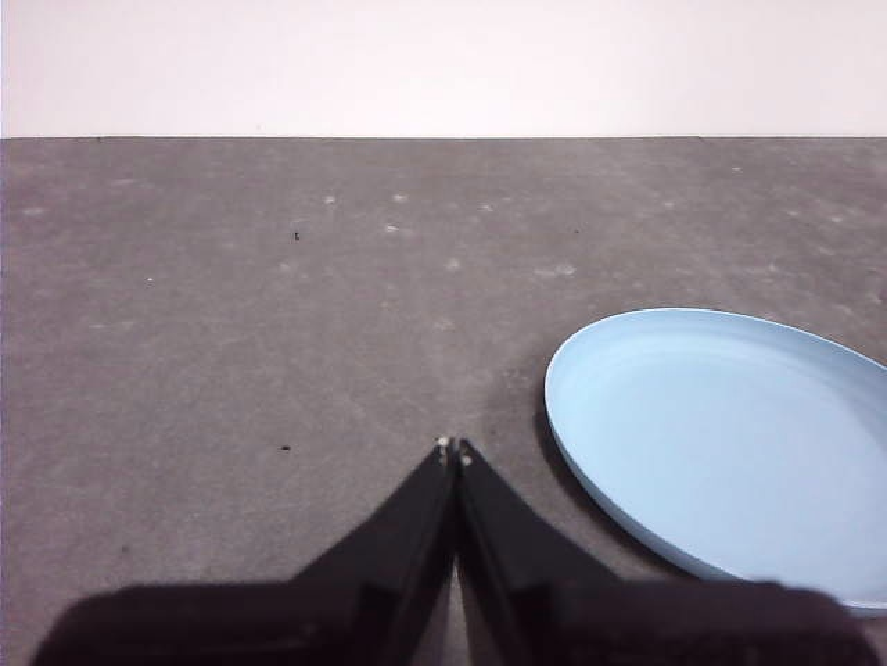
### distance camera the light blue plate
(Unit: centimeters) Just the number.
31.7

